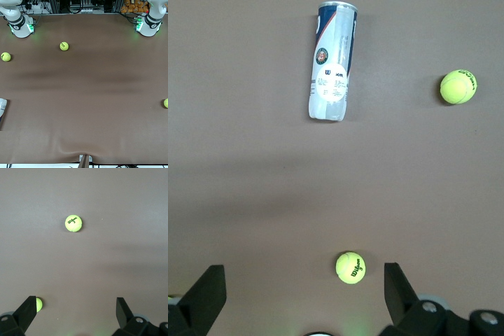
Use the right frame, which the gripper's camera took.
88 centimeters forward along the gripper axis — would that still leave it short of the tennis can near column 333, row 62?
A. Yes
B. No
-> B.
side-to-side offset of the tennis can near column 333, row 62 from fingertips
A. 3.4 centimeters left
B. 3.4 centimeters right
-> B.
